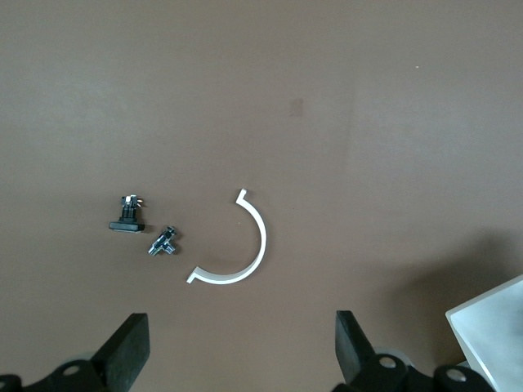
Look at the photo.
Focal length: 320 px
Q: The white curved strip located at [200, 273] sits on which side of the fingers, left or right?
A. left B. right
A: A
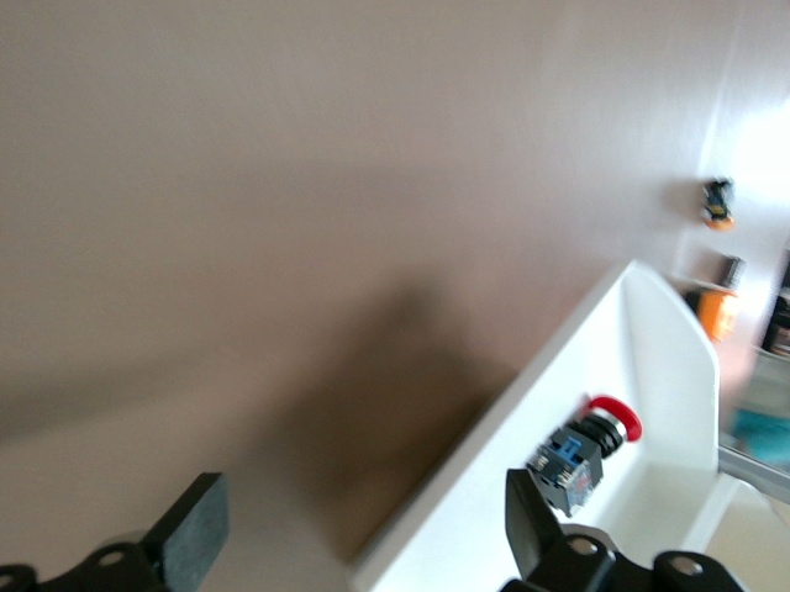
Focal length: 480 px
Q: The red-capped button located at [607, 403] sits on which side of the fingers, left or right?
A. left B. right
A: B
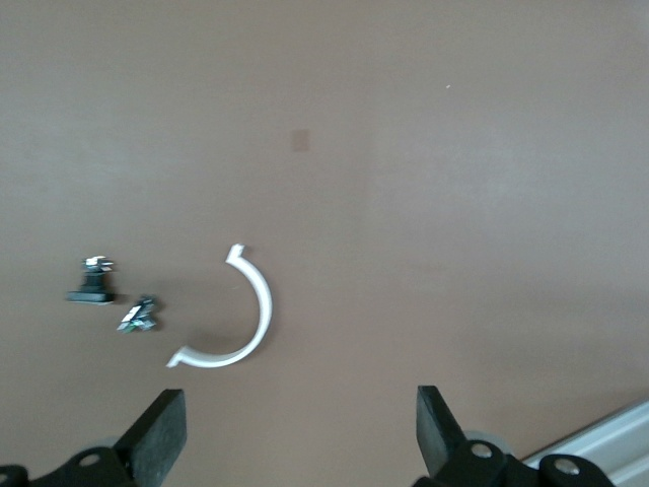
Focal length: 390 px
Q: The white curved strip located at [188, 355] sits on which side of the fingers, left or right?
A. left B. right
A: A
